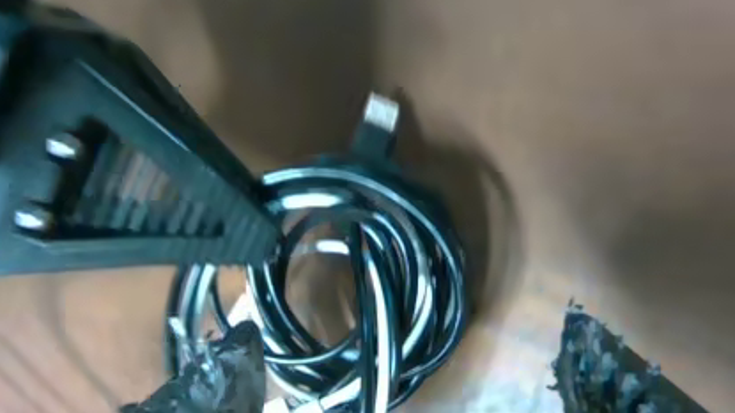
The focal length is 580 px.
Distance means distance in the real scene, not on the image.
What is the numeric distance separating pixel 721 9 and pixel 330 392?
0.540 feet

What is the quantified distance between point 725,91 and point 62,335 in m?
0.30

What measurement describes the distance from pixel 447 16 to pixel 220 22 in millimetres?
123

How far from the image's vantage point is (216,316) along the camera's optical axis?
21.8cm

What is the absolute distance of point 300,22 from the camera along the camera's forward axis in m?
0.25

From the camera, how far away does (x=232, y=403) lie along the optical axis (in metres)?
0.08

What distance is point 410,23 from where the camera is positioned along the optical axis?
221 millimetres

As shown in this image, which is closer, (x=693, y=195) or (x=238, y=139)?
(x=693, y=195)

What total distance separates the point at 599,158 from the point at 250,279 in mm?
115

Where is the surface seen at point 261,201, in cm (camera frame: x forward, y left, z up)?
(17.2, 3.1, 0.2)

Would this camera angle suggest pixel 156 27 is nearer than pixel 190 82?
No

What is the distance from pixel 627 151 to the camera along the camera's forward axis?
170 mm

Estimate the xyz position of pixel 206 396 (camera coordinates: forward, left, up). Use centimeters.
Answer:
(7.4, 2.0, -2.4)

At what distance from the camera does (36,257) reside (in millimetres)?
150

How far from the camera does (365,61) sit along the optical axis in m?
0.23

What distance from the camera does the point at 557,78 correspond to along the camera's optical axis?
7.30 inches

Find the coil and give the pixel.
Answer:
[353,295]

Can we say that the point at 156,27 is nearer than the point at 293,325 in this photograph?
No
